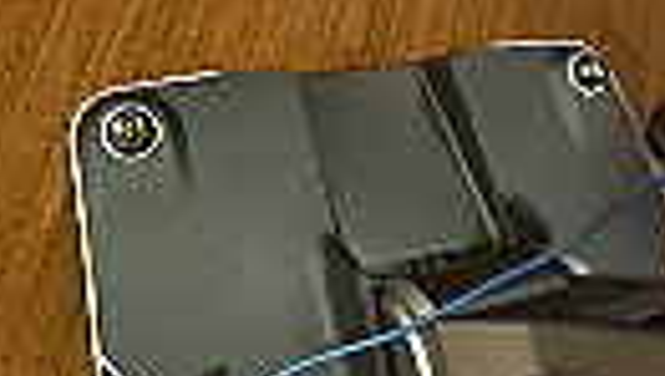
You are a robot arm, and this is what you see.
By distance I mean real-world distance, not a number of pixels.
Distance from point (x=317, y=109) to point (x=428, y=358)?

My estimate is 11.6 inches.

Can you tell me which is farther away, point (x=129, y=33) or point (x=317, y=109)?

That would be point (x=129, y=33).

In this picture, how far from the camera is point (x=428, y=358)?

Close to 14.0 inches.

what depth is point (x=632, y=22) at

That's 41.6 inches.

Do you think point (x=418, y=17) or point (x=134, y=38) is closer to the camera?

I'd say point (x=134, y=38).

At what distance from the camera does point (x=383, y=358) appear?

Maybe 15.3 inches.

